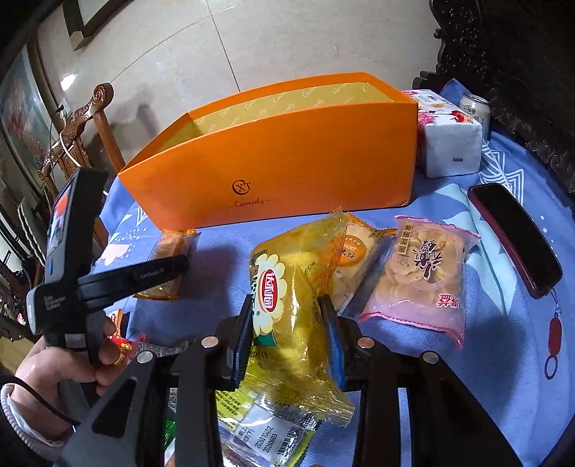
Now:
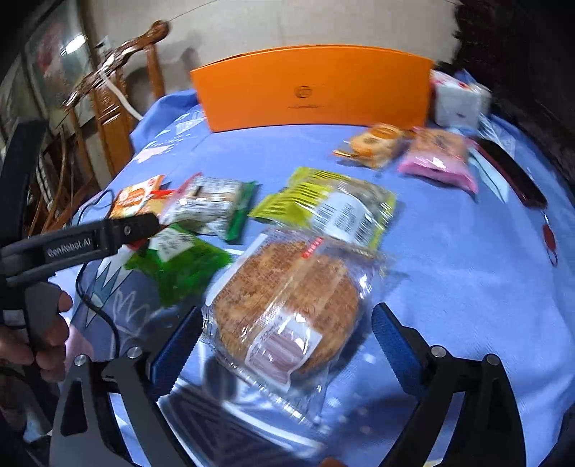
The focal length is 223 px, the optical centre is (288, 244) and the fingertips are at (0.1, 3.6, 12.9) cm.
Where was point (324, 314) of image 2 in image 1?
out of view
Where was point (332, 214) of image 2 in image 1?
[251, 435]
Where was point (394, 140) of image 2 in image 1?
[360, 264]
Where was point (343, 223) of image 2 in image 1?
[262, 444]
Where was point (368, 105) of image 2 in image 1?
[329, 190]
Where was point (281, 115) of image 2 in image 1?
[224, 214]
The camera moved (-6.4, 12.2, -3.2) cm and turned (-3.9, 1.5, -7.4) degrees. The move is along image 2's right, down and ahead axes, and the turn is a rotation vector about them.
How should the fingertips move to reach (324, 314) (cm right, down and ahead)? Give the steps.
Match in image 1: out of view, so can't triangulate
Depth by eye: about 8.9 cm
Right of the camera = (x - centre x) * depth / focal length = (324 - 288) * 8.9 / 223 = 1.4 cm
Down from the camera = (y - centre y) * depth / focal length = (314 - 244) * 8.9 / 223 = 2.8 cm
Offset = (right, down, depth) - fingertips = (1.4, 2.8, 8.9) - (0.1, 3.6, 12.9) = (1.3, -0.8, -4.0) cm
Would closing now pinch that exact spot? maybe
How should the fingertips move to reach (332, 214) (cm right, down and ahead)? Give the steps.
Match in image 1: (251, 435)
Lens distortion: too large to triangulate
Depth by eye: about 13.9 cm
Right of the camera = (x - centre x) * depth / focal length = (332 - 288) * 13.9 / 223 = 2.7 cm
Down from the camera = (y - centre y) * depth / focal length = (214 - 244) * 13.9 / 223 = -1.9 cm
Offset = (right, down, depth) - fingertips = (2.7, -1.9, 13.9) - (0.1, 3.6, 12.9) = (2.6, -5.5, 1.0) cm
Would closing now pinch that exact spot? no
